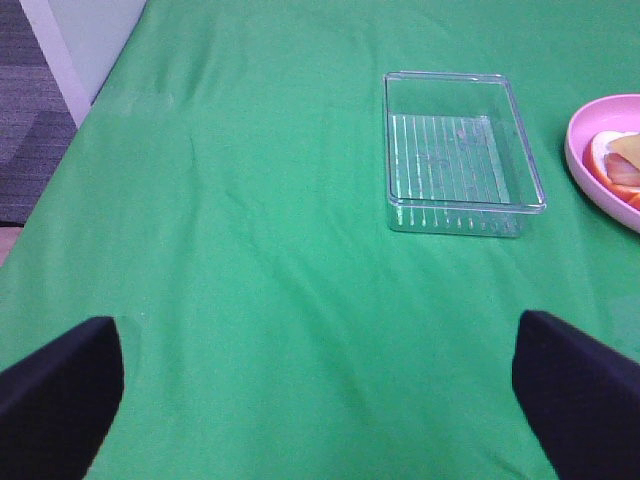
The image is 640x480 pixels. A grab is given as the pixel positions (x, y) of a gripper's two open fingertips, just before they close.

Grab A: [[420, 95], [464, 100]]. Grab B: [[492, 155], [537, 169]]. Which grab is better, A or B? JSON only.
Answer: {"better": "B", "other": "too_narrow"}

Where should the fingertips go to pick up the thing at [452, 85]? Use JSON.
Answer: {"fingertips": [[494, 164], [543, 184]]}

